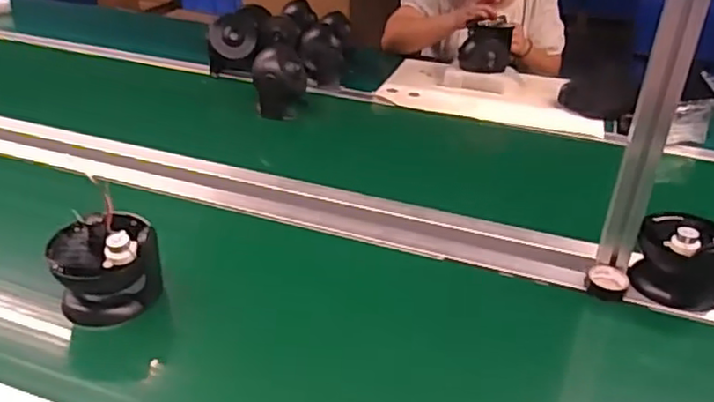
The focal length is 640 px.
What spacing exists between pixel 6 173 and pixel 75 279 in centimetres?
111.7

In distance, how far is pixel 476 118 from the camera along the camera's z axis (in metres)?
1.358

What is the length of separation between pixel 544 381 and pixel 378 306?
24.1 cm

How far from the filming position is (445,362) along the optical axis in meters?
0.846

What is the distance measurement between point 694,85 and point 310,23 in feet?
2.726

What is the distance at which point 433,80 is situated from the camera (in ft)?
4.821

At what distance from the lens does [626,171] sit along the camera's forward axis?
78.4 cm

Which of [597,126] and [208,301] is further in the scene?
[597,126]

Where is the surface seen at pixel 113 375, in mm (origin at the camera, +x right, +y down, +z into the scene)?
(-315, 225, 837)

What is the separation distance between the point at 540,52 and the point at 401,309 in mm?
1061

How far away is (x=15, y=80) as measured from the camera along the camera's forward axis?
160.2 cm

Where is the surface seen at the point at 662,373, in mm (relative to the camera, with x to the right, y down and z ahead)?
(424, 239, 876)

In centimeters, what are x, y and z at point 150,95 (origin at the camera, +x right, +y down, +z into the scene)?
(-49.9, -25.5, 155.5)

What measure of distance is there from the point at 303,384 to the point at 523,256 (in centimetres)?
35.6

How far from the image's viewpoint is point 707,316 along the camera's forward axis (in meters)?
0.804

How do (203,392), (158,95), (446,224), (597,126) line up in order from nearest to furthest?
(203,392) < (446,224) < (597,126) < (158,95)

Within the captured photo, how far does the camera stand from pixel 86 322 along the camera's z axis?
2.547 ft

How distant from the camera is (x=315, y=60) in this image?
1.409m

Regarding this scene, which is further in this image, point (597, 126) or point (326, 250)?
point (597, 126)

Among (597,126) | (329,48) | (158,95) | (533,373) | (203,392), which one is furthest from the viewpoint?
(158,95)

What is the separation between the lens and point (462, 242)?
3.025ft

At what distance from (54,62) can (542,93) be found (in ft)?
3.859
